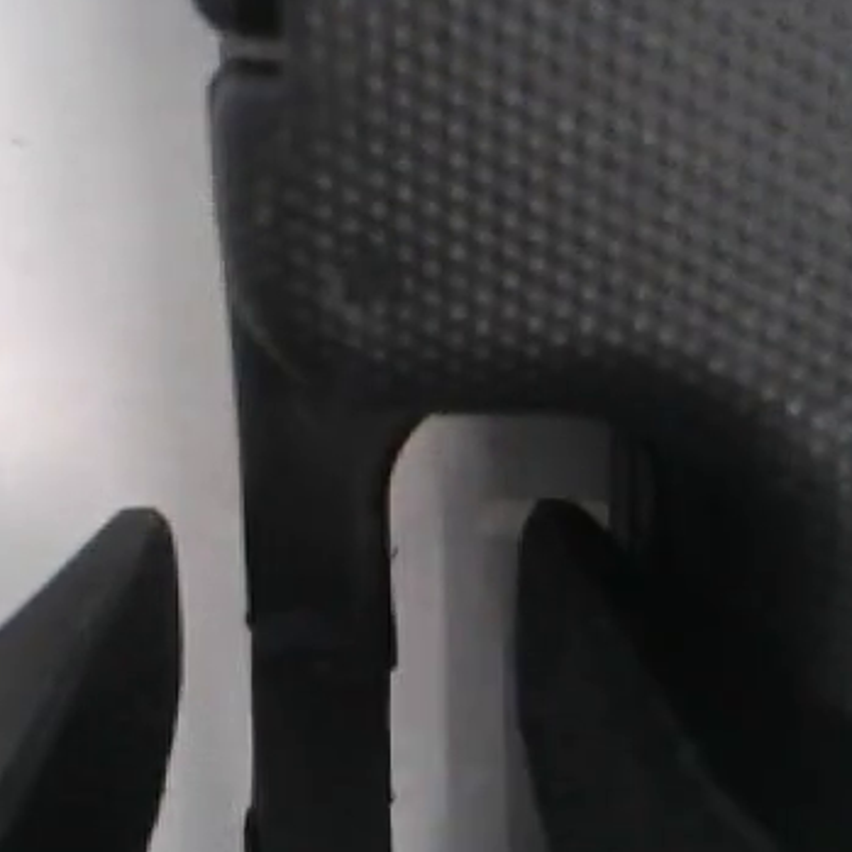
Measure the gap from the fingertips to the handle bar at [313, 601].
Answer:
7 mm.
